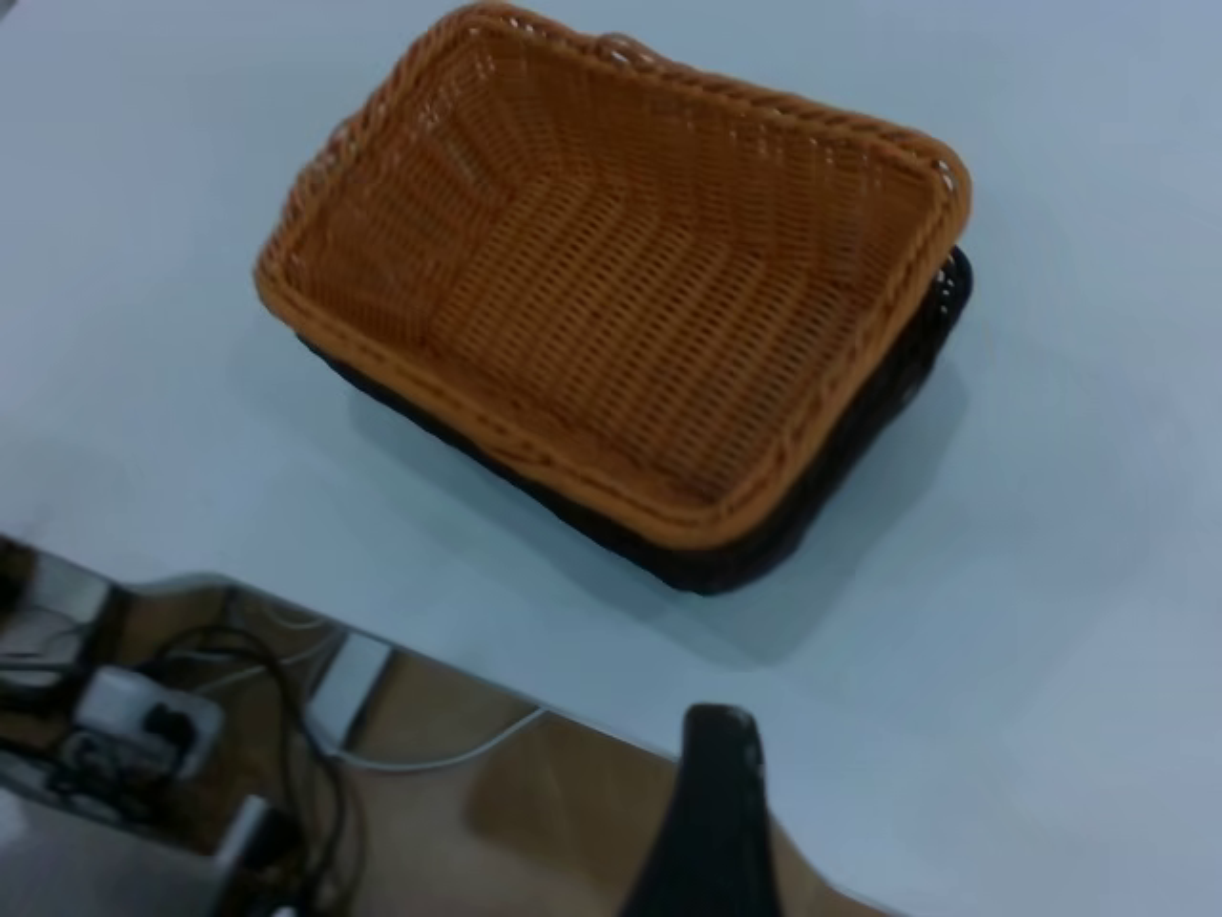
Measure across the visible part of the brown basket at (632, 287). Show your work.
Real span ≈ 20.3 cm
Opposite edges: (488, 468), (738, 82)
Span in the image = √((738 - 488)² + (468 - 82)²) = 460 px
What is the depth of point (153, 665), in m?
1.560
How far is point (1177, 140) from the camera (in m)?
0.618
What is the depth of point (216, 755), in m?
1.489
